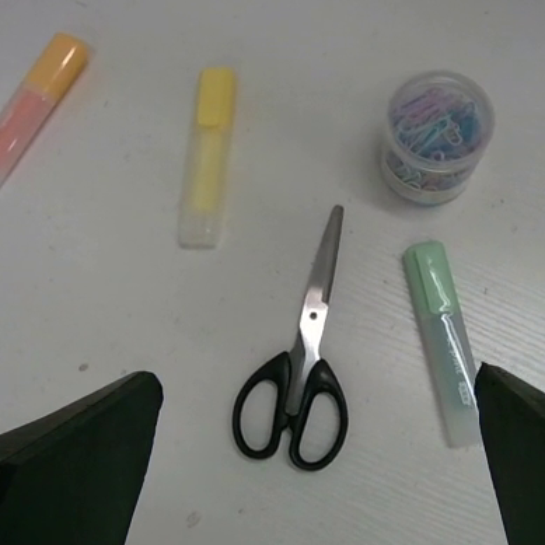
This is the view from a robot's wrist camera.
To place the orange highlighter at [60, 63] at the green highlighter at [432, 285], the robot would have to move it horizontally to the right in the image.
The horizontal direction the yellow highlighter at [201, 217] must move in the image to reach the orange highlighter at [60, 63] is left.
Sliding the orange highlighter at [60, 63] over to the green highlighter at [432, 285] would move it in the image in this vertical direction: down.
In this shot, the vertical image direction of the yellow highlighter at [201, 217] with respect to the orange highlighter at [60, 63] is down.
